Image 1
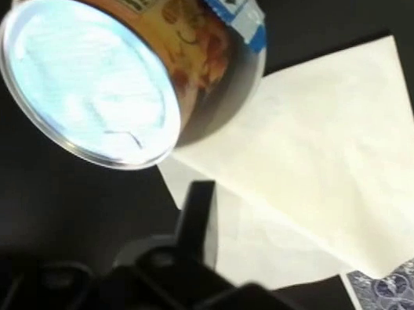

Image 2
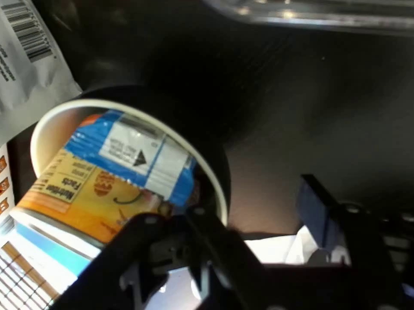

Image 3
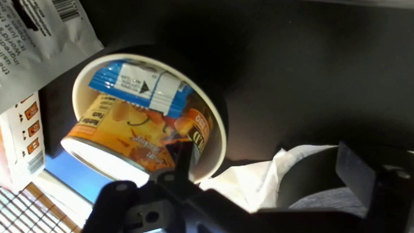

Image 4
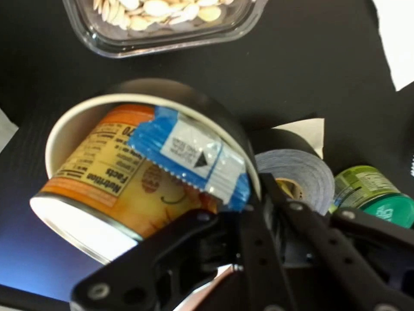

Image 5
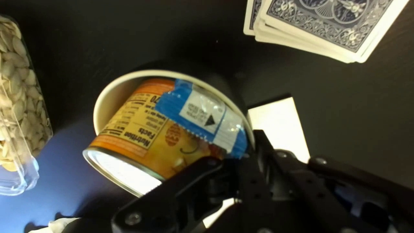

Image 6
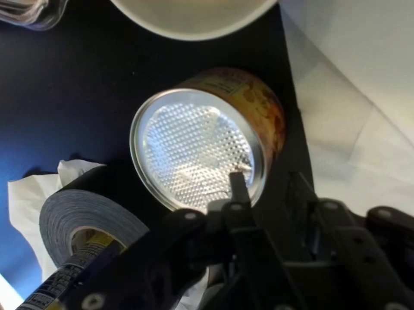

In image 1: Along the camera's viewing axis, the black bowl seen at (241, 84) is 27.6 cm out.
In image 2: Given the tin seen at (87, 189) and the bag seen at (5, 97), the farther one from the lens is the bag.
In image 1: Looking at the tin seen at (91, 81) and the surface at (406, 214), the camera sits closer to the tin seen at (91, 81).
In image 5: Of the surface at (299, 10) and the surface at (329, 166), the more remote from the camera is the surface at (299, 10).
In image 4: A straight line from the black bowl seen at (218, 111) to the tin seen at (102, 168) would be 5.8 cm long.
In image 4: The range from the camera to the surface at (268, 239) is 10.0 cm.
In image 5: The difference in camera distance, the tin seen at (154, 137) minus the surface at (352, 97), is -9.1 cm.
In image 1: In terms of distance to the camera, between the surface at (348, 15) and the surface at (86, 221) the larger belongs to the surface at (86, 221).
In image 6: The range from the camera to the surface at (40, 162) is 35.0 cm.
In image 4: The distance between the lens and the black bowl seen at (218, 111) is 14.9 cm.
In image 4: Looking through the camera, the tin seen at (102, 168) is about 12.9 cm away.
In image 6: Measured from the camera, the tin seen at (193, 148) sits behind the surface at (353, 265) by 8.8 cm.
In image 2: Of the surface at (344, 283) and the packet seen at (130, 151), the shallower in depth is the surface at (344, 283).
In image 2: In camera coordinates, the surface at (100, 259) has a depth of 9.6 cm.
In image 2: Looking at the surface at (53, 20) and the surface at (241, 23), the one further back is the surface at (53, 20).
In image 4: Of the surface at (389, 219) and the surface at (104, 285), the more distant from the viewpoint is the surface at (389, 219).
